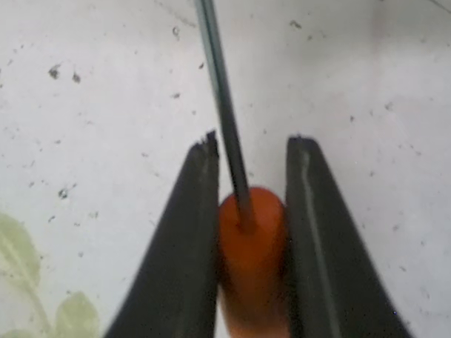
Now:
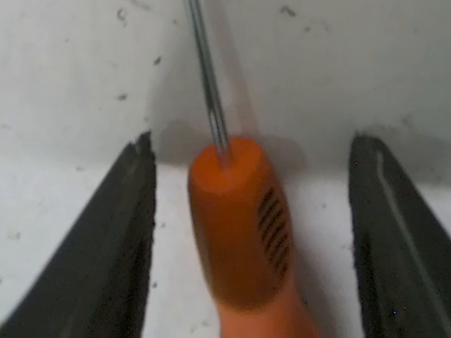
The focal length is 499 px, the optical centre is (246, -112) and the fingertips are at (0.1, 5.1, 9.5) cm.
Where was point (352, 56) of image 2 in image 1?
[344, 57]
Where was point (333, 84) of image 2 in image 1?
[332, 79]
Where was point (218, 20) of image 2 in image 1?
[245, 35]
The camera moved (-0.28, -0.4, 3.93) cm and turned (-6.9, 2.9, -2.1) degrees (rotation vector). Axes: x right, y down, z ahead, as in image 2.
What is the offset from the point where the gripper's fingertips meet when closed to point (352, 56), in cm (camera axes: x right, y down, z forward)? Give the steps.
Match in image 1: (344, 57)
Lens distortion: small
Without the rotation = (344, 57) rotated by (6.9, -2.9, 2.1) degrees = (310, -6)
Shift in y = -6 − 56 = -62 px
Pixels from centre = -6 − (-112) = 106 px
Depth = (focal length × move down − pixels from centre × move ahead) ÷ shift = (499 × (-0.4) − 106 × 3.93) ÷ (-62) = (-199.6 − 416.58) ÷ (-62) = -616.18 ÷ (-62) = 9.9 cm
Right of the camera ≈ 2.1 cm
Down from the camera ≈ 3.1 cm
Offset = (right, down, depth) − fingertips = (2.1, 3.1, 9.9) − (0.1, 5.1, 9.5) = (2.0, -2.0, 0.4) cm
If I closed now, would that point be between the fingertips? maybe
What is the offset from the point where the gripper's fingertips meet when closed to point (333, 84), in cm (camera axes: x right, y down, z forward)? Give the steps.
Match in image 1: (332, 79)
Lens distortion: small
Without the rotation = (332, 79) rotated by (6.9, -2.9, 2.1) degrees = (298, 14)
Shift in y = 14 − 84 = -70 px
Pixels from centre = 14 − (-112) = 126 px
Depth = (focal length × move down − pixels from centre × move ahead) ÷ shift = (499 × (-0.4) − 126 × 3.93) ÷ (-70) = (-199.6 − 495.18) ÷ (-70) = -694.78 ÷ (-70) = 9.9 cm
Right of the camera ≈ 1.7 cm
Down from the camera ≈ 3.6 cm
Offset = (right, down, depth) − fingertips = (1.7, 3.6, 9.9) − (0.1, 5.1, 9.5) = (1.6, -1.5, 0.4) cm
If I closed now, would that point be between the fingertips? maybe
